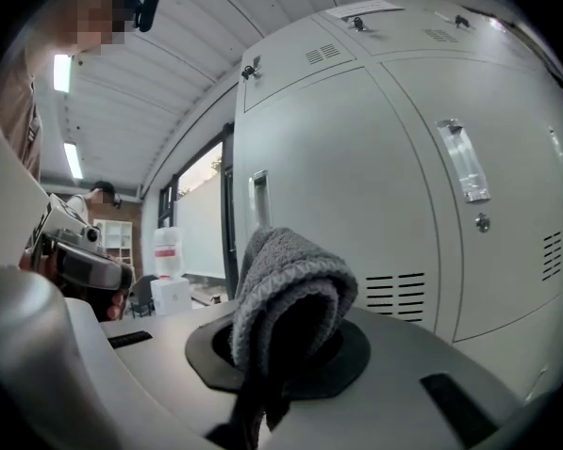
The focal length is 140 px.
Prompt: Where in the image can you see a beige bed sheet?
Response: Can't see any beige bed sheet

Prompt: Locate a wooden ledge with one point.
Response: Wooden ledge not found

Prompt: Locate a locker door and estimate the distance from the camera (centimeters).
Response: [350, 163], 16 cm

